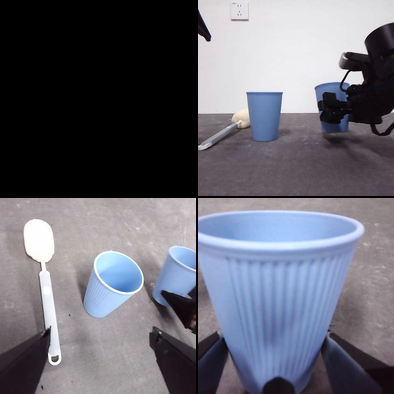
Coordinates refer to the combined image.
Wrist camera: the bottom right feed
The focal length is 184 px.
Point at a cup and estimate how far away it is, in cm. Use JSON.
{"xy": [276, 292], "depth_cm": 6.5}
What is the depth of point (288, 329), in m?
0.077
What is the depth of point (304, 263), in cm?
5.9
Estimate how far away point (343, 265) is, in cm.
6.9
